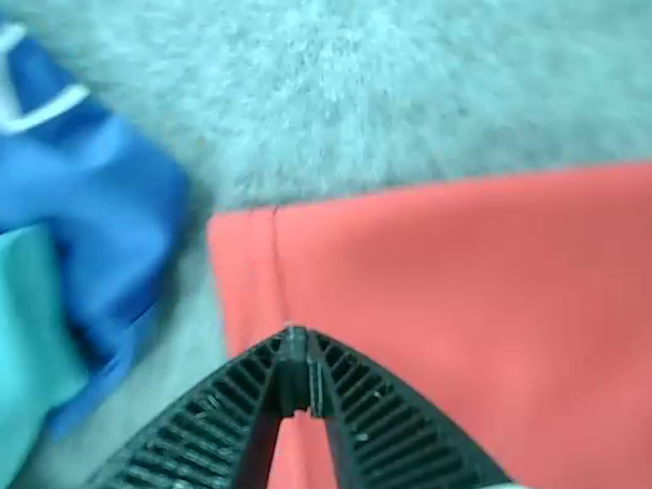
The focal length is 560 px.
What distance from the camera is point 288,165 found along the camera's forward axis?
156 millimetres

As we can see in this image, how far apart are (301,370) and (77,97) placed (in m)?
0.092

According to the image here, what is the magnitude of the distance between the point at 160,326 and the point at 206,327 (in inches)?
0.53

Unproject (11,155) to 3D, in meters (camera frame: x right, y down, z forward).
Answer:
(-0.070, -0.020, 0.128)

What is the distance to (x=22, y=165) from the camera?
12.8 centimetres

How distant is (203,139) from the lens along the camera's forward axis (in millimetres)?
156

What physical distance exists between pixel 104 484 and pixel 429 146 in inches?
4.42

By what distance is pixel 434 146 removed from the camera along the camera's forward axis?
0.154 m

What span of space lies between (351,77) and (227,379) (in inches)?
3.48

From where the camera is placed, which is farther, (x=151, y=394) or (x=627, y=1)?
(x=151, y=394)

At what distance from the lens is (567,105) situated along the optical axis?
0.151 meters

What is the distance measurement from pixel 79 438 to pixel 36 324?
2.28 inches

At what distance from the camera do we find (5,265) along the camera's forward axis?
0.125 metres

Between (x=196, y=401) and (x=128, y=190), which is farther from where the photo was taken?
(x=128, y=190)

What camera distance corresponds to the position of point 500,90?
15.1 cm

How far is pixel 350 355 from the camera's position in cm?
11.2

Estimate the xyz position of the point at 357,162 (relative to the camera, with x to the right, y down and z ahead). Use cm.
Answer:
(0.9, -2.2, 15.5)

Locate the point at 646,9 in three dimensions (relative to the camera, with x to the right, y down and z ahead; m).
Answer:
(0.083, -0.061, 0.147)

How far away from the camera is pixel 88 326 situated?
0.143m

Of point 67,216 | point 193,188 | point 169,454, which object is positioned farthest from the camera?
point 193,188

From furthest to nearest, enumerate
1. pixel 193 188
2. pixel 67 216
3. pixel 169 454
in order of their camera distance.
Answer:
pixel 193 188 → pixel 67 216 → pixel 169 454
